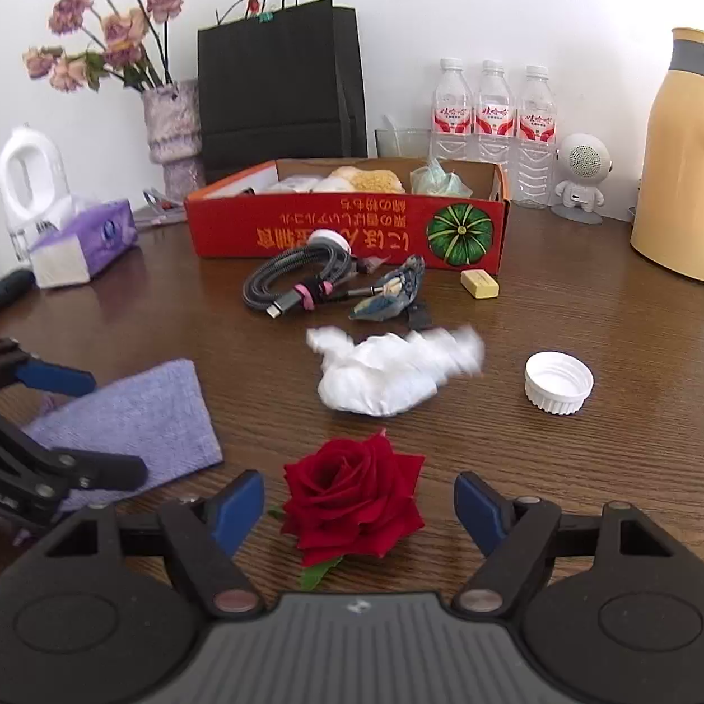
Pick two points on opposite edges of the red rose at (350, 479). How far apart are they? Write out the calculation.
True size ≈ 4.0 cm
Edge pixels: (345, 438), (361, 555)
Apparent size = √((361 - 345)² + (555 - 438)²) = 118 px
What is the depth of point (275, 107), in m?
0.514
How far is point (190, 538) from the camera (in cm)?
7.3
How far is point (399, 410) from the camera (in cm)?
21.9
